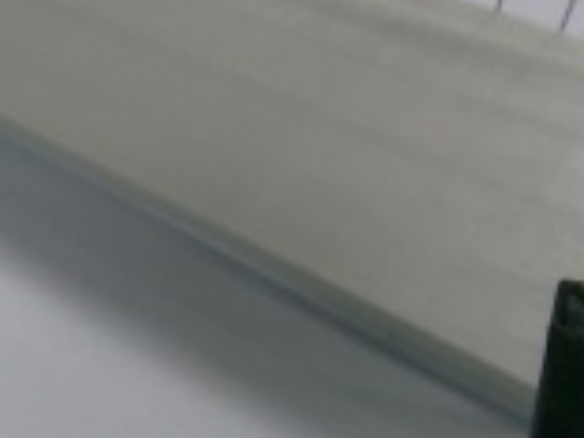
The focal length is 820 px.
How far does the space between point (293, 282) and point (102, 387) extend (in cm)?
7.0

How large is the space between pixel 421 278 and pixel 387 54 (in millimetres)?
106

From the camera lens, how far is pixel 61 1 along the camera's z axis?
34.7 cm

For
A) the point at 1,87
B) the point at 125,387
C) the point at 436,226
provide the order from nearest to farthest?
the point at 125,387
the point at 436,226
the point at 1,87

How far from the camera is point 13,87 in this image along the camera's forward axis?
12.23 inches

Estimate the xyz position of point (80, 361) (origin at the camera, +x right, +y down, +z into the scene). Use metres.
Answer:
(-0.068, 0.046, 0.253)

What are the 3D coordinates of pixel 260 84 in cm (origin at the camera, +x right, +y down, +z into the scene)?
(-1.3, -5.1, 31.7)

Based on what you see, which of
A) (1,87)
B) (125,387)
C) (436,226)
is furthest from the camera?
(1,87)

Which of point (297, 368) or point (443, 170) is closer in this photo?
point (297, 368)

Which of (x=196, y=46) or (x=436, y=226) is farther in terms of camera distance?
(x=196, y=46)

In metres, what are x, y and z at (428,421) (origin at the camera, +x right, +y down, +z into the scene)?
(0.039, 0.060, 0.251)

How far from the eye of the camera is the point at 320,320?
0.270m

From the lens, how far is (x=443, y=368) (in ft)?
0.836

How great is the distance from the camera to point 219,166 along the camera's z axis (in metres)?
0.289

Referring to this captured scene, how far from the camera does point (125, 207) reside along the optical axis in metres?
0.294

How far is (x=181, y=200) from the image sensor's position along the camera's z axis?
277mm

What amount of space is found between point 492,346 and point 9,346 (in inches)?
5.84

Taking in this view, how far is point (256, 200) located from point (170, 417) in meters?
0.079

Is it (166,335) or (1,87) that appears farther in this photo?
(1,87)

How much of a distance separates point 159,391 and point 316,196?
0.084 m

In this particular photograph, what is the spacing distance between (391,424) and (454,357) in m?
0.027

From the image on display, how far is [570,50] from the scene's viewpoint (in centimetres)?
33.6

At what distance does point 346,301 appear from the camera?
259 mm
